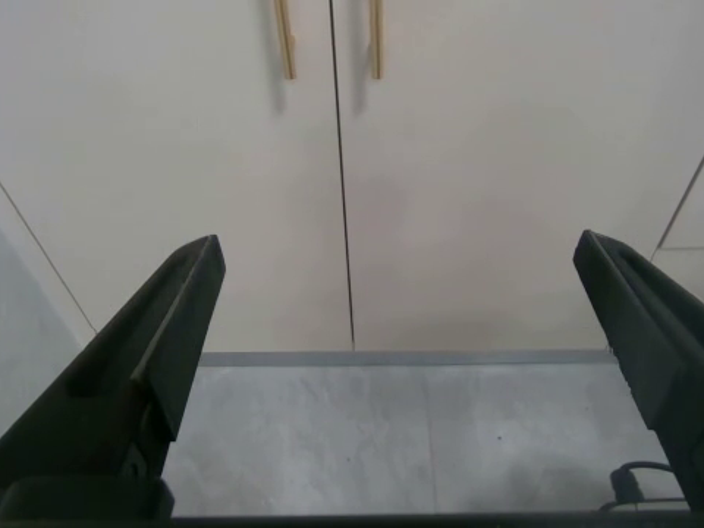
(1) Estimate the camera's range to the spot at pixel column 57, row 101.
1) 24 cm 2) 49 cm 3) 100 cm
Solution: 2
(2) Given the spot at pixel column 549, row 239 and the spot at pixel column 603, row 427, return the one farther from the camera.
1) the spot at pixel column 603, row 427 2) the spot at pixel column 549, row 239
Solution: 1
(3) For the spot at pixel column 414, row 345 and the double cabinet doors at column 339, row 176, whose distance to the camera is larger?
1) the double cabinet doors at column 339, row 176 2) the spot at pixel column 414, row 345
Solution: 2
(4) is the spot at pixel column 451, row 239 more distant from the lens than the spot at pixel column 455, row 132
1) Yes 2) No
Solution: 1
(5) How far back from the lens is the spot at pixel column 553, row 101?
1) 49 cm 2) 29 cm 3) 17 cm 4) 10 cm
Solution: 1
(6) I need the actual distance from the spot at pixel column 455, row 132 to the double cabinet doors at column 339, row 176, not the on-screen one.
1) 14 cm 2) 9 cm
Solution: 1
